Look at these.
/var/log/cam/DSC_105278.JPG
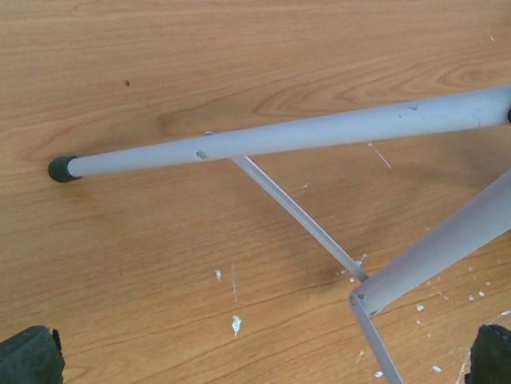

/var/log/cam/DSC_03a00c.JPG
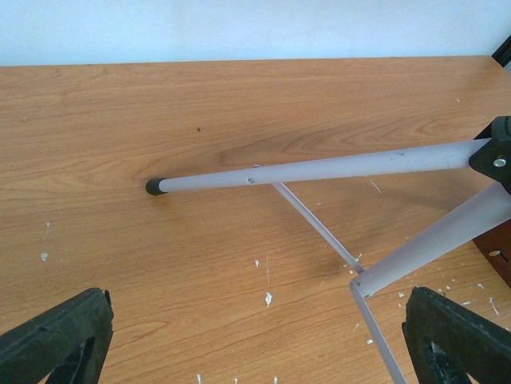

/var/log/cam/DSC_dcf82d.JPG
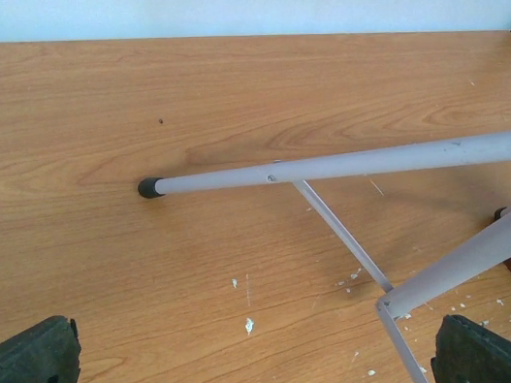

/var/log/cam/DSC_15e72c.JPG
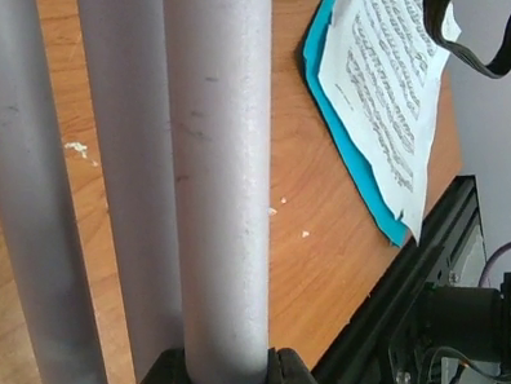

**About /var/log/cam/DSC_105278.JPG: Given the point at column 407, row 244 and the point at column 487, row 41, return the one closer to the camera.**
the point at column 407, row 244

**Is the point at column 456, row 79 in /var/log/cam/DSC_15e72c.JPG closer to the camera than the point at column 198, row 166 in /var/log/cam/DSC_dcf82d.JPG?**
no

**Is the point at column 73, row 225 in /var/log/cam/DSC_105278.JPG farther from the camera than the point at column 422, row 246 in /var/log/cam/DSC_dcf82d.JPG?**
no

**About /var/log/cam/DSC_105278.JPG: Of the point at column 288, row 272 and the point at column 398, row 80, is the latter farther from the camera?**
yes

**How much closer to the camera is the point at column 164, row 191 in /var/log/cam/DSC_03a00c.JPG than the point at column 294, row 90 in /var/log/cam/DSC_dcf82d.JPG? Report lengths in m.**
0.165 m

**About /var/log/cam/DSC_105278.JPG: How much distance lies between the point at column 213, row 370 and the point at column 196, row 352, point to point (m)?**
about 0.016 m

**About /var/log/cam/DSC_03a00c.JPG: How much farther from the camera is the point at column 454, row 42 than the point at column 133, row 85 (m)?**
about 0.213 m

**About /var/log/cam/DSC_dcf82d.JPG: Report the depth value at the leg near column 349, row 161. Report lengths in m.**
about 0.208 m

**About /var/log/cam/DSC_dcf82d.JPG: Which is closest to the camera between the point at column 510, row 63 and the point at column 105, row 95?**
the point at column 105, row 95

